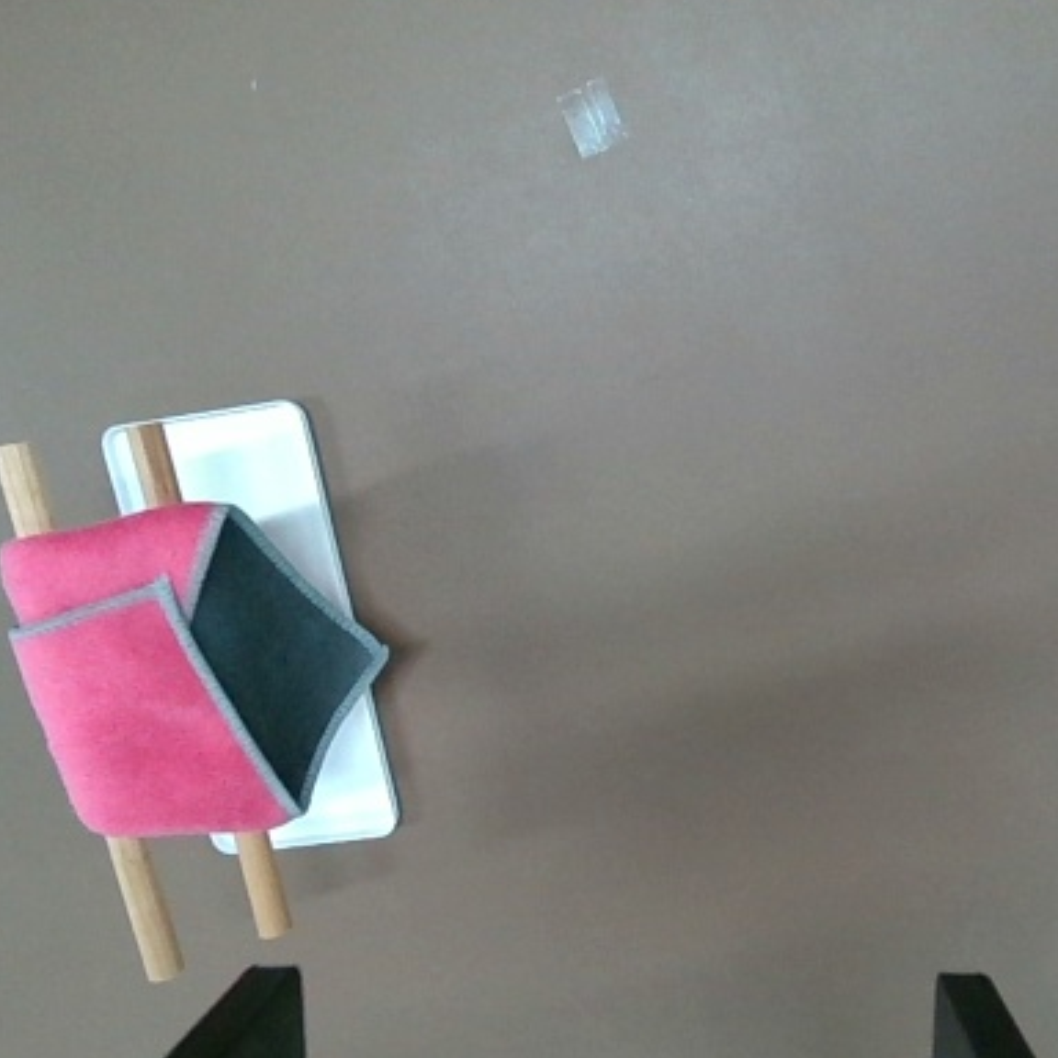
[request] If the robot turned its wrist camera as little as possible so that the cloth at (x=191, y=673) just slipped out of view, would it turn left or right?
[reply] right
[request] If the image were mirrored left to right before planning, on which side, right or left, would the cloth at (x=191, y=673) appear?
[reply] right
